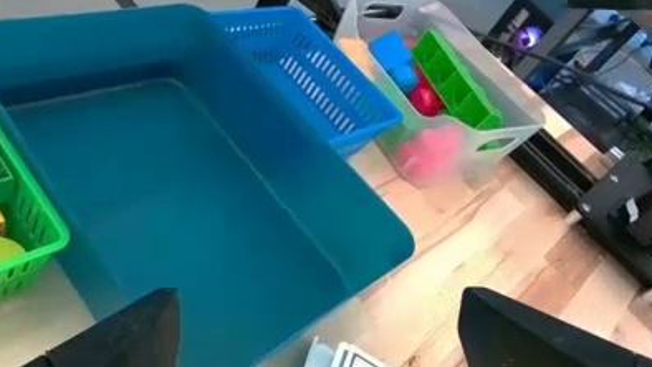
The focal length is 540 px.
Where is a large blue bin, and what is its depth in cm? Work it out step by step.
Pixel: (219, 209)
Endpoints: (67, 15), (295, 334)
Span in the image = √((295 - 67)² + (334 - 15)²) = 392 px
Actual span ≈ 25.5 cm
Distance from the camera = focal length · actual span / span in the image = 540 · 25.5 / 392 = 35.1 cm
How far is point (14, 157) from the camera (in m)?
0.271
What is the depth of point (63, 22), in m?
0.343
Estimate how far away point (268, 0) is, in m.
0.606
